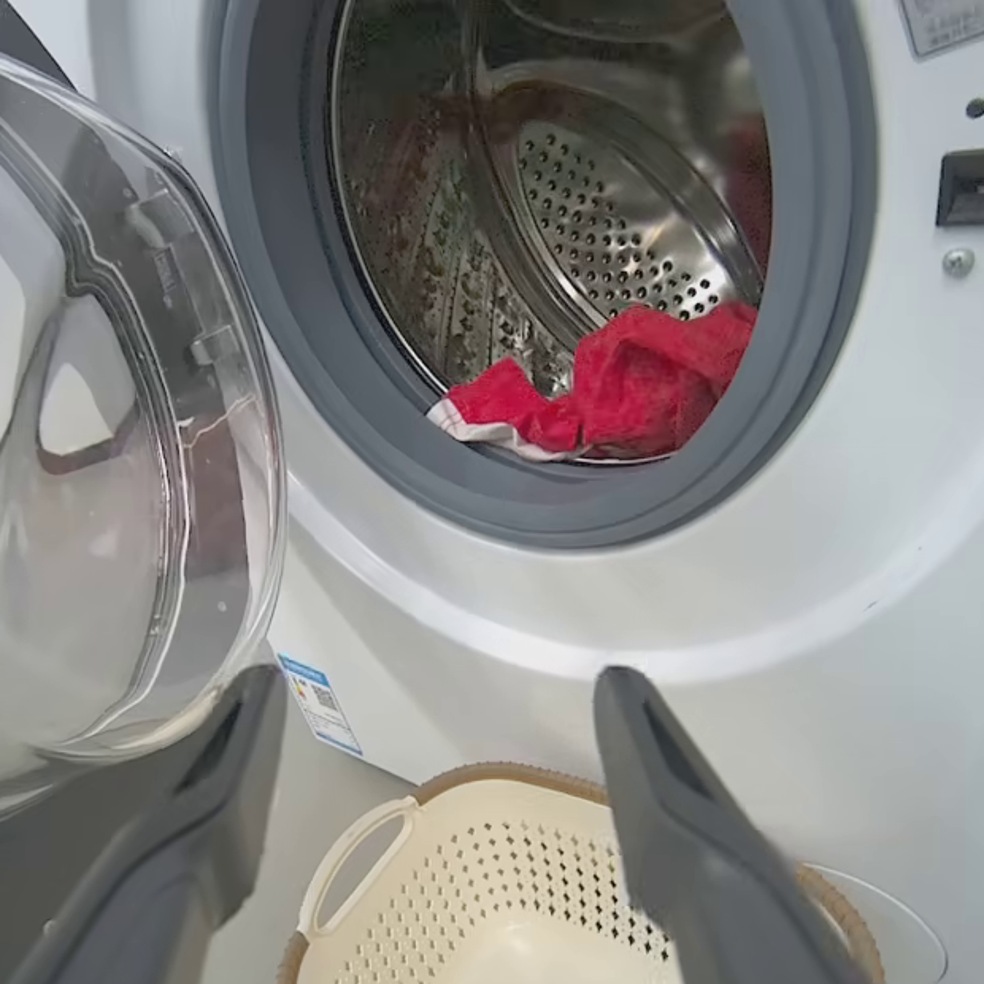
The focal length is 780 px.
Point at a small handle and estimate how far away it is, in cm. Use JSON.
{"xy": [397, 811], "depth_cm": 49.7}
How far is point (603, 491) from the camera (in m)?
0.392
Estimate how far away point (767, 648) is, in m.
0.363
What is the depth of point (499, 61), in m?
0.617
